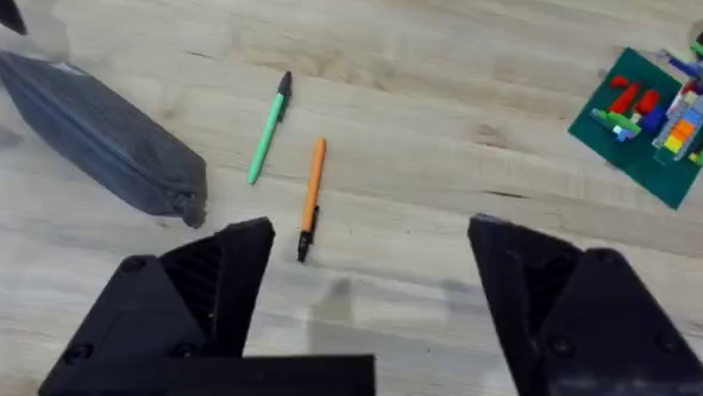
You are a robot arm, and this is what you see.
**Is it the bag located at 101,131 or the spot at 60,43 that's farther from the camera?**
The spot at 60,43.

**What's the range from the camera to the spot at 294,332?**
45.8 centimeters.

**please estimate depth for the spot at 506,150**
52.3 centimeters.

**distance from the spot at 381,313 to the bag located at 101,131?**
32.5 centimeters.

